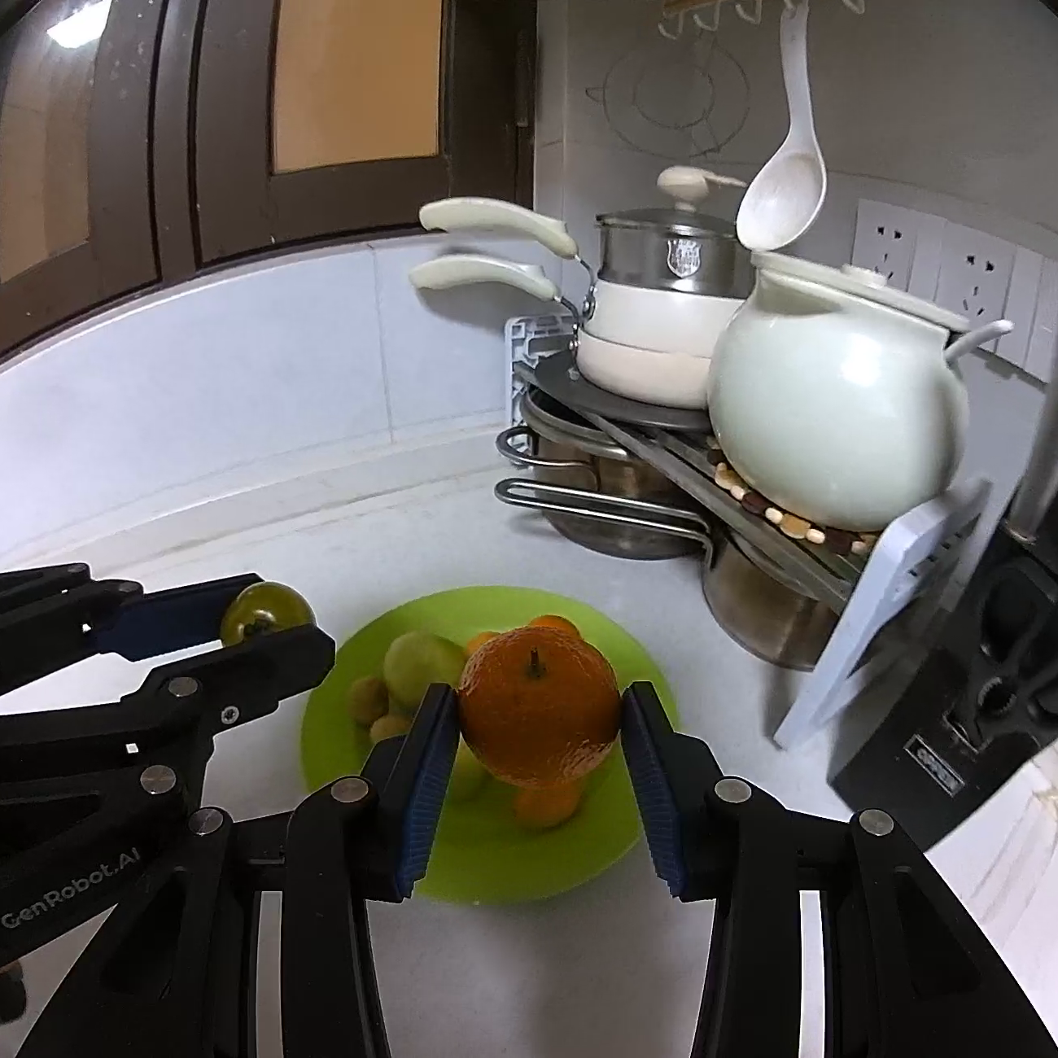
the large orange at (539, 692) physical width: 37 mm.
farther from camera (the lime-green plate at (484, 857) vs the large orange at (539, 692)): The lime-green plate.
